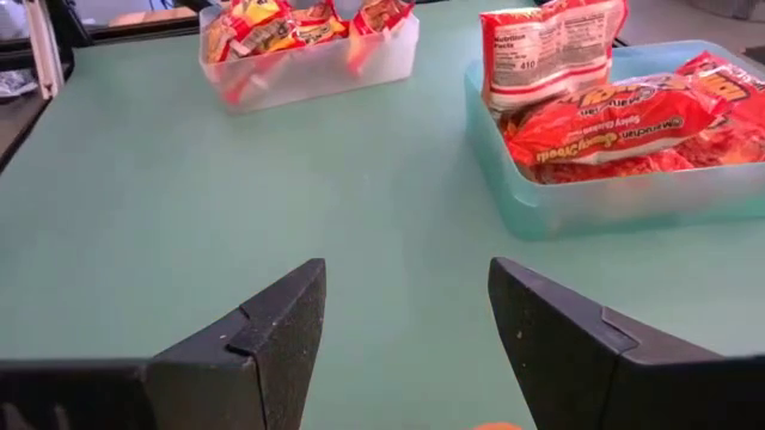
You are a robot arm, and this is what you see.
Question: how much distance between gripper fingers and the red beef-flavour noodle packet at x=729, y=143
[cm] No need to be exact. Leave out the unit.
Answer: 33

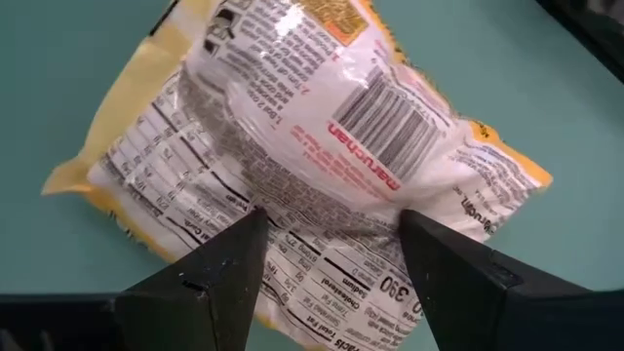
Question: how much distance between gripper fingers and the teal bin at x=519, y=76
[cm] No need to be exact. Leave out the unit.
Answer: 12

